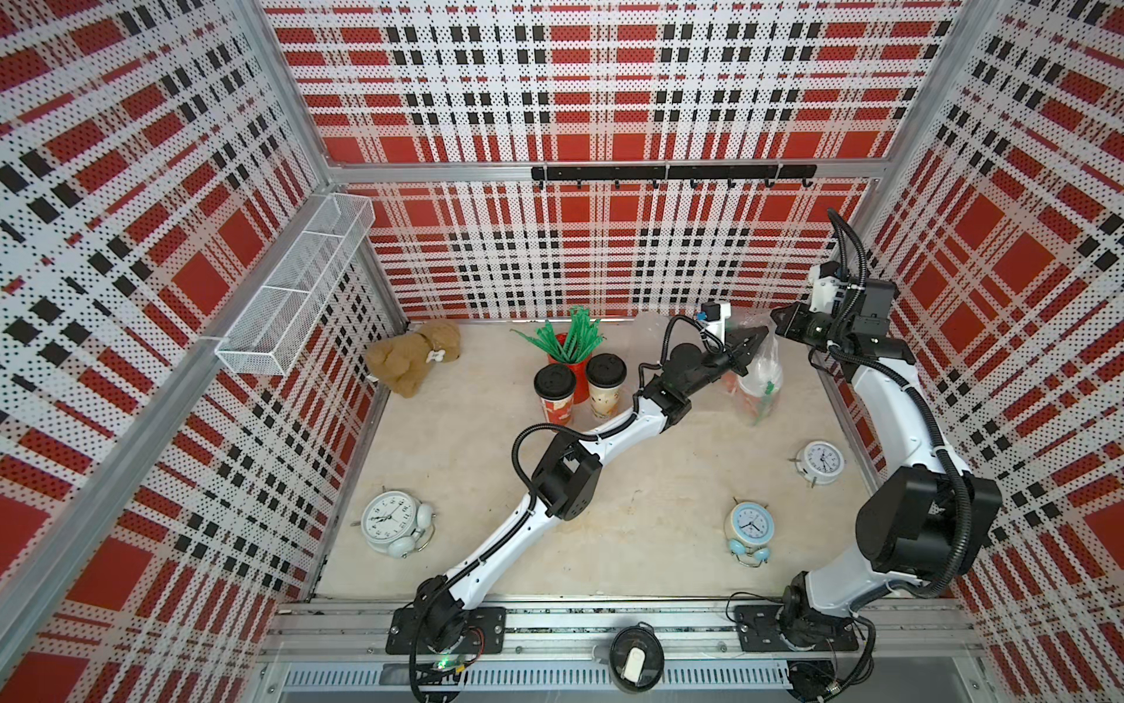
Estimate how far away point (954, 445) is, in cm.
78.2
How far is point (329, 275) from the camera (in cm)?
74.7
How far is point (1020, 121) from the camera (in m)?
0.657
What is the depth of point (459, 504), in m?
0.904
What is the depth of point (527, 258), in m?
1.122
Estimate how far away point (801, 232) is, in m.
1.060
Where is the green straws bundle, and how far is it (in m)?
(584, 334), 0.974 m
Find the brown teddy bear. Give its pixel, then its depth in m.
(403, 362), 0.993 m
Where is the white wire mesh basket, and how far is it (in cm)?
(274, 327), 70.9 cm
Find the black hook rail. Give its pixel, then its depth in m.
(607, 172), 0.899 m
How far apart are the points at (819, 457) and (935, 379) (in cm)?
25.9
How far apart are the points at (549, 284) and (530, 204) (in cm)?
24.9
